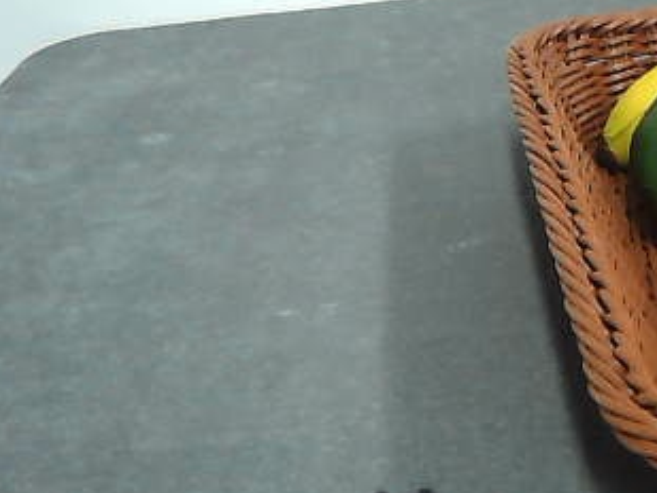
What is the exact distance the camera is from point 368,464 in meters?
0.299

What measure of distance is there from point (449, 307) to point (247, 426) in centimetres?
9.2

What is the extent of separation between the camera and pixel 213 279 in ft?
1.345

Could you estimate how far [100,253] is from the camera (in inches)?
17.43

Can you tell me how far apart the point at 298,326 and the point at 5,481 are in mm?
115

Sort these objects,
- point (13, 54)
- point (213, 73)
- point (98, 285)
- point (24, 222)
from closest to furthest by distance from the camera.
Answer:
point (98, 285), point (24, 222), point (213, 73), point (13, 54)

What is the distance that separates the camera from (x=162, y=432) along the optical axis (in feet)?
1.078

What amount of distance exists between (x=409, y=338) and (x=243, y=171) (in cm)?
17.8

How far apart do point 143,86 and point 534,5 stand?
267 mm

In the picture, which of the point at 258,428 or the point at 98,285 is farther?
the point at 98,285

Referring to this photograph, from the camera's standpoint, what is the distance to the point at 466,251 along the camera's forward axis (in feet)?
1.304

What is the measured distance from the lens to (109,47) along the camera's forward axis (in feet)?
2.352

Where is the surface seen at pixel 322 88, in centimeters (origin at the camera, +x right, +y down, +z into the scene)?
(-0.3, -9.5, 58.5)

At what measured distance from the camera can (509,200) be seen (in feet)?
1.408

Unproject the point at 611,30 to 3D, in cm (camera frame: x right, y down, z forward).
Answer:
(12.9, -9.8, 43.6)

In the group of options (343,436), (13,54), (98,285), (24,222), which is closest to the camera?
(343,436)

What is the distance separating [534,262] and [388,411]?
101mm

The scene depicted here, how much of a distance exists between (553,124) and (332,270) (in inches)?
4.41

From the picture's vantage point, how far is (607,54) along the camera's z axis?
43.8cm

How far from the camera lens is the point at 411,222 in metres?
0.426

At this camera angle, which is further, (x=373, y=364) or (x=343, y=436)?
(x=373, y=364)

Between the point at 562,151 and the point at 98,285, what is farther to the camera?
the point at 98,285

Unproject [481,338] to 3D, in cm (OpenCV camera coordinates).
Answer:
(5.5, 3.4, 34.5)
